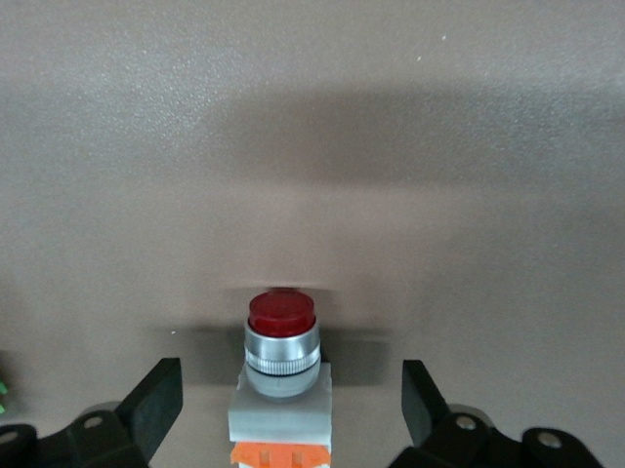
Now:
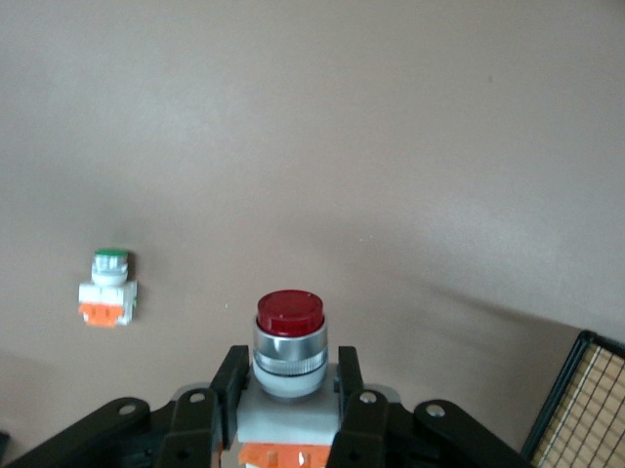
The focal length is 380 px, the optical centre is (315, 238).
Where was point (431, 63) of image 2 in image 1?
out of view
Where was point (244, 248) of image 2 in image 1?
[147, 195]
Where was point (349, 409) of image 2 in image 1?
on the gripper
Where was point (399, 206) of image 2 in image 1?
out of view
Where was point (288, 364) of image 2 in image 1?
moved
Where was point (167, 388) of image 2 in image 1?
out of view
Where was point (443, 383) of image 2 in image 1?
out of view
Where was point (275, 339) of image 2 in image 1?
moved
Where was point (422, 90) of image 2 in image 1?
out of view
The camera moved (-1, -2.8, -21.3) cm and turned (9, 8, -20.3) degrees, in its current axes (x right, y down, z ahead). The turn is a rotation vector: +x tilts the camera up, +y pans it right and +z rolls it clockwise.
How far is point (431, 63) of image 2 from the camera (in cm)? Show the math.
Same point in image 1: out of view, so can't triangulate
Depth by eye ≈ 32.6 cm
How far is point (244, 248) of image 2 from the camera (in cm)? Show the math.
Same point in image 1: (147, 195)
Lens distortion: small
Corrected for the turn = (147, 195) rotated by (-9, -8, 20.3) degrees = (101, 185)
Disparity in x = 101 - 244 = -143 px
Pixels from centre = 101 - 315 = -214 px
Depth = (focal length · move right - pixels from centre · move ahead) / disparity = (380 · (-1) - (-214) · (-21.3)) / (-143) = (-380 - 4558.2) / (-143) = -4938.2 / (-143) = 34.5 cm
